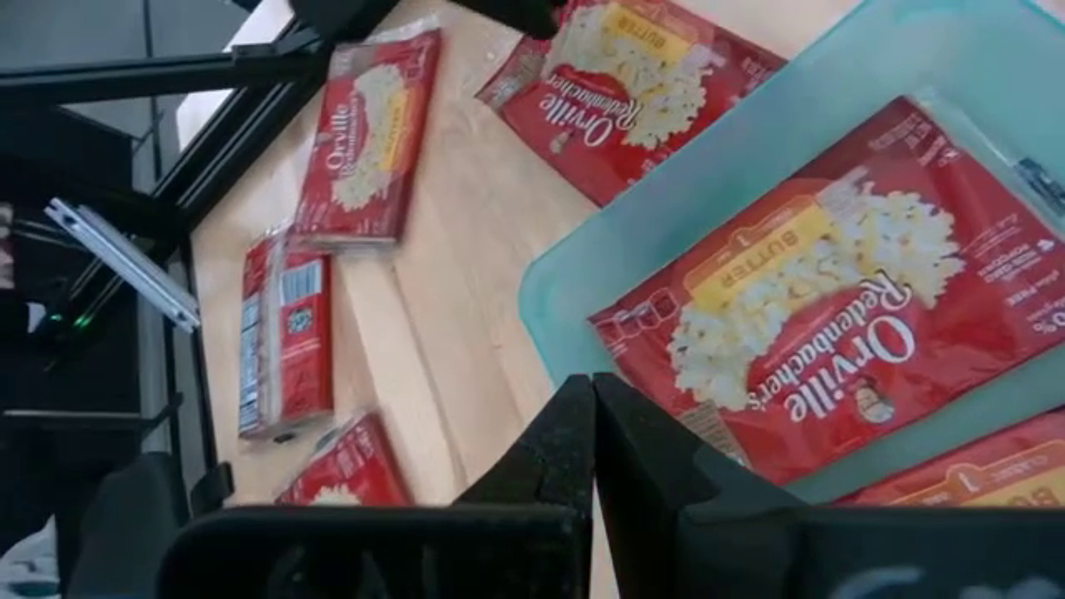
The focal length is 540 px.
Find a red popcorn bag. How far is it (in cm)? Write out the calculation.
Location: (867, 297)
Edge pixels: (762, 196), (921, 416)
Size in pixels = √((921 − 762)² + (416 − 196)²) = 271 px
Actual size ≈ 10.3 cm
Distance = focal length × actual size / size in pixels = 540 × 10.3 / 271 = 20.5 cm
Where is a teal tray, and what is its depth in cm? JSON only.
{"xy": [977, 49], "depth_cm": 17.8}
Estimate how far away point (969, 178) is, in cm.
19.2
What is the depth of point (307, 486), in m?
0.352
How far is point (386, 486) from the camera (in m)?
0.317
